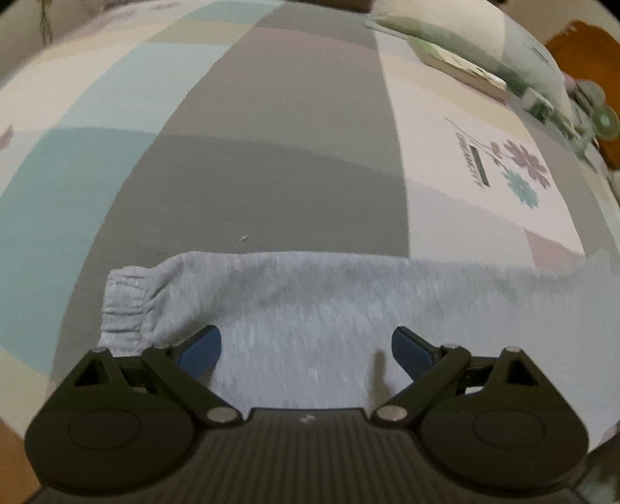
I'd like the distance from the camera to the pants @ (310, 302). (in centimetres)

17.7 centimetres from the camera.

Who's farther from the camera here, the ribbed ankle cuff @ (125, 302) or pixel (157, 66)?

Pixel (157, 66), it's more distant.

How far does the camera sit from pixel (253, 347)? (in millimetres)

That's 158 millimetres.

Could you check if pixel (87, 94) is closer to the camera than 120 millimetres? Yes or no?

No

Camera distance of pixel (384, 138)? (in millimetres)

282 millimetres or so.

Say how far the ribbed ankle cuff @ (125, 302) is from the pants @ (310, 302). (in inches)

Around 4.3 inches.

